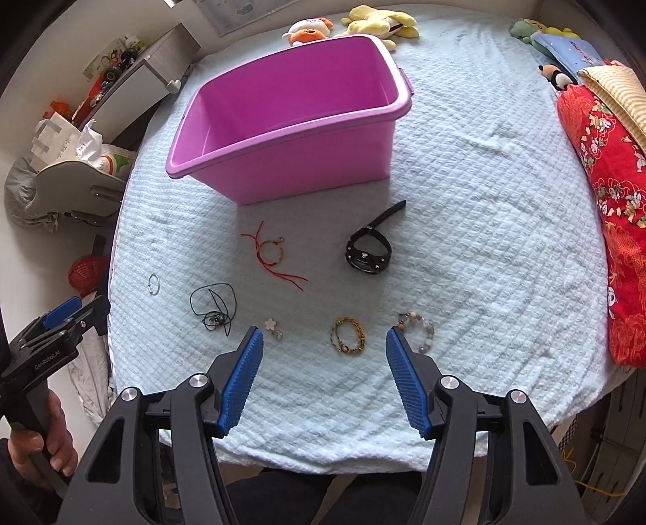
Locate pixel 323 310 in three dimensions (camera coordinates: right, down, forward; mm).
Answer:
(-2, 54, 387)

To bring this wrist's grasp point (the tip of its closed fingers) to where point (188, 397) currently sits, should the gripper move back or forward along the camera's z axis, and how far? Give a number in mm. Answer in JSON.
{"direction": "back", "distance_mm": 63}

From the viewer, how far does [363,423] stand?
336mm

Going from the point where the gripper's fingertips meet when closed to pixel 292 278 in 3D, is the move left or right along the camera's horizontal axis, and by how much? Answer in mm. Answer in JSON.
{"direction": "left", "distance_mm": 54}

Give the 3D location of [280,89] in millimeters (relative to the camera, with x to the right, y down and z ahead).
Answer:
(-87, -372, 387)

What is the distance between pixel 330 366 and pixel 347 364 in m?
0.027

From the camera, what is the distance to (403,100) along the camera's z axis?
22.2 cm

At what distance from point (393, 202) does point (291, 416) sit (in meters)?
0.396

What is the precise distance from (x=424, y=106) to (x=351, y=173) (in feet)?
0.885

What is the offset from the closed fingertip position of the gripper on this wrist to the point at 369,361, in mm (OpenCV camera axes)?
(67, 92, 226)

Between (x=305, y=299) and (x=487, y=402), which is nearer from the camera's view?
(x=487, y=402)

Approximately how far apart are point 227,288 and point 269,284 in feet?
0.291

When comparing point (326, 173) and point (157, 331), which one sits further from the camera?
point (157, 331)

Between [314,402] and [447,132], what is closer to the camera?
[314,402]

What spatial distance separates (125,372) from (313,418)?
20.95 inches

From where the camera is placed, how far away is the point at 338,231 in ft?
1.334

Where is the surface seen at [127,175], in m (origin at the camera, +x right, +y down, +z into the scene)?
(-0.793, -0.407, 0.704)

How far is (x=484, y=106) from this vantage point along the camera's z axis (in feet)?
1.258

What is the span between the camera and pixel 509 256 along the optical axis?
32.7 centimetres

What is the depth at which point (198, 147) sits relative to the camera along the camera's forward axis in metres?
0.359

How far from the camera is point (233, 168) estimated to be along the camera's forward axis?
317 mm

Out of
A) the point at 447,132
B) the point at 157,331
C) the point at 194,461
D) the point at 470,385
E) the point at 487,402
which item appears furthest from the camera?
the point at 157,331

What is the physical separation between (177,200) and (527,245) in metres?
0.755

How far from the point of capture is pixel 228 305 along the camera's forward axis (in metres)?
0.431

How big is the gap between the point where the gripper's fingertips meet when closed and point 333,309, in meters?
0.255

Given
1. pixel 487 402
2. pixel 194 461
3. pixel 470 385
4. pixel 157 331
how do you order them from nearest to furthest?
pixel 194 461 → pixel 487 402 → pixel 470 385 → pixel 157 331

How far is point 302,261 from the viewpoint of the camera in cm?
41.2
